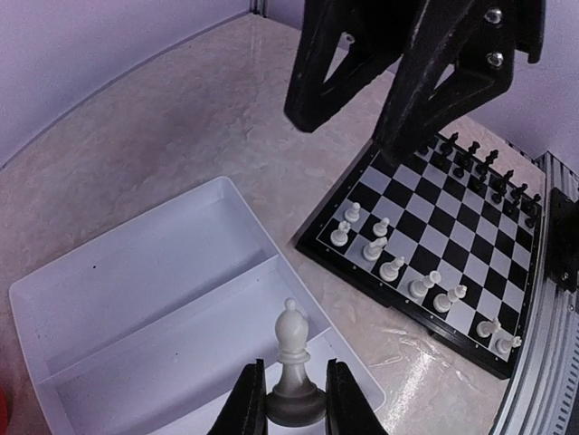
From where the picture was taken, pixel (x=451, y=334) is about 28 cm away.
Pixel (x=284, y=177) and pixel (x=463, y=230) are 23 cm apart.
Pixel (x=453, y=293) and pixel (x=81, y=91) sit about 61 cm from each other.
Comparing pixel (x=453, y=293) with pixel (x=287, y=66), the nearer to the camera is pixel (x=453, y=293).
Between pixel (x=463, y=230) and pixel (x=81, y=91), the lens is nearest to pixel (x=463, y=230).
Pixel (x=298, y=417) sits 8 cm from the camera.
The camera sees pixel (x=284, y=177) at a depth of 38 cm.
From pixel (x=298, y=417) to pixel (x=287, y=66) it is 53 cm.
